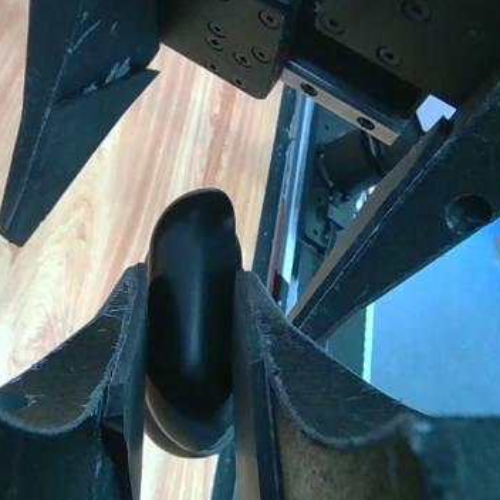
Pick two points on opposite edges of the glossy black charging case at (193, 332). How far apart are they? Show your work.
Physical span ~ 6.4 cm
Endpoints: (192, 456), (196, 191)
Span in the image = sqrt((196 - 192)**2 + (456 - 191)**2) = 265 px
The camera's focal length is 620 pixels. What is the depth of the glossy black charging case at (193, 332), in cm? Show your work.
Distance = focal length * physical span / span in the image = 620 * 6.4 / 265 = 15.0 cm
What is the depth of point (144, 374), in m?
0.13
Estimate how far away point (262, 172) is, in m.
0.61
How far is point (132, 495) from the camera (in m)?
0.11
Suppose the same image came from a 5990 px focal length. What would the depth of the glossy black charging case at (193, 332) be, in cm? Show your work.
Distance = focal length * physical span / span in the image = 5990 * 6.4 / 265 = 144.7 cm
